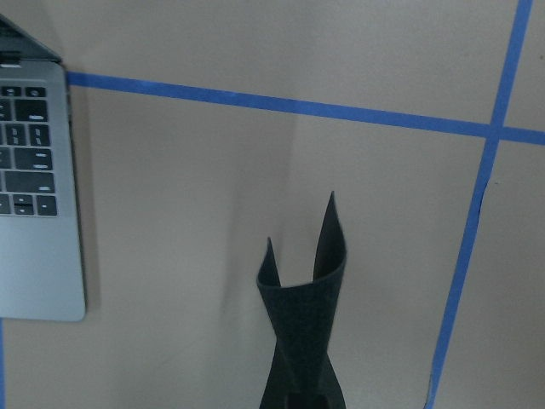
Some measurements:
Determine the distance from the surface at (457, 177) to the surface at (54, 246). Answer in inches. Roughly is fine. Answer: Straight line: 13 in.
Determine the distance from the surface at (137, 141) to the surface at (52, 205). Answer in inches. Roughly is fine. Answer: Straight line: 3 in.
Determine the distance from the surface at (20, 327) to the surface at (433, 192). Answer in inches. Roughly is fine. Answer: Straight line: 15 in.
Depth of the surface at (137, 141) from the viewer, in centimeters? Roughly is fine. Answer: The depth is 31 cm.
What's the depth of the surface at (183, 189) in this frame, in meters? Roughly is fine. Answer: That's 0.32 m.
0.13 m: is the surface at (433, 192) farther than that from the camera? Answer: yes
